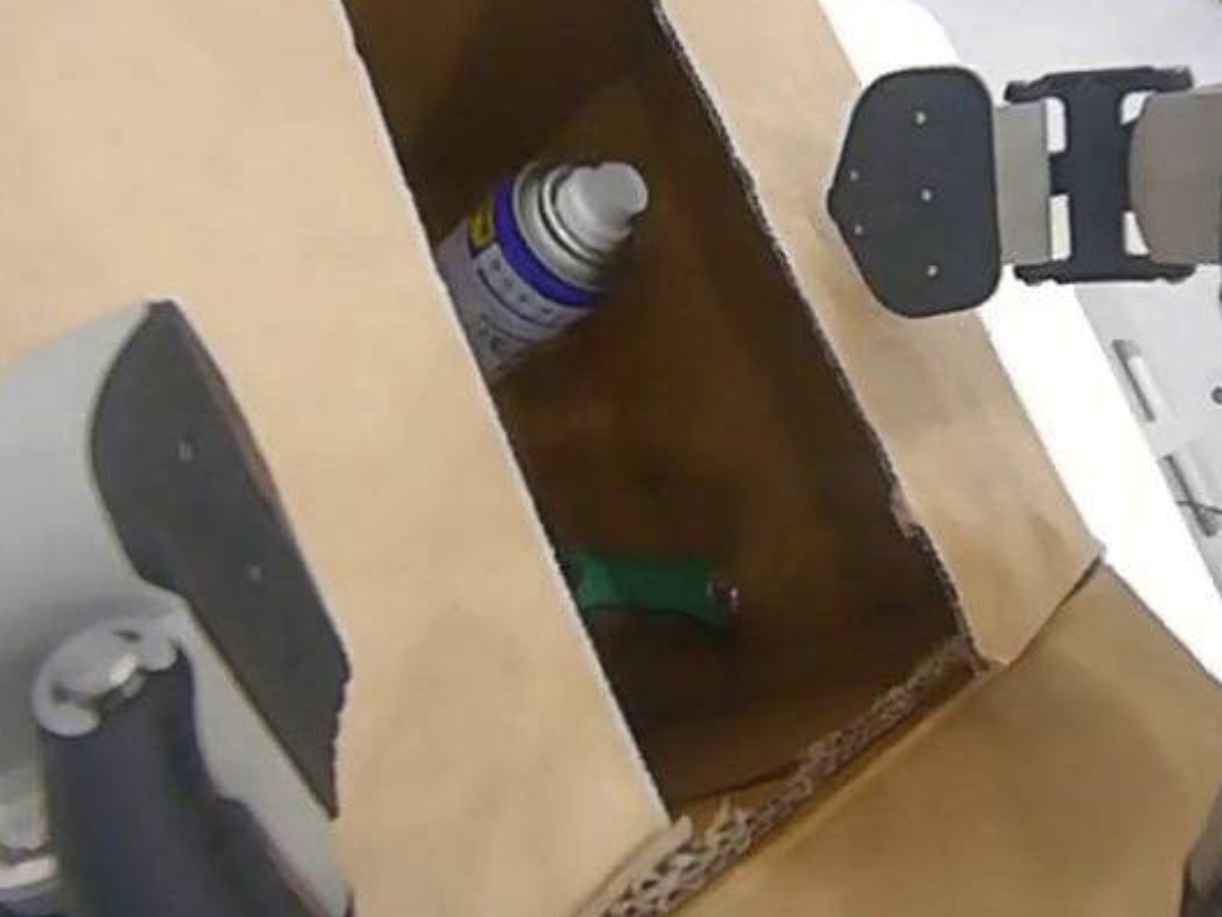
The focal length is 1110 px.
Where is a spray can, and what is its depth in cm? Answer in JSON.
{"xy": [546, 248], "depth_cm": 31.0}
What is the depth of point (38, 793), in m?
0.08
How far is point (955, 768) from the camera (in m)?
0.23
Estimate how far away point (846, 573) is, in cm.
37.8
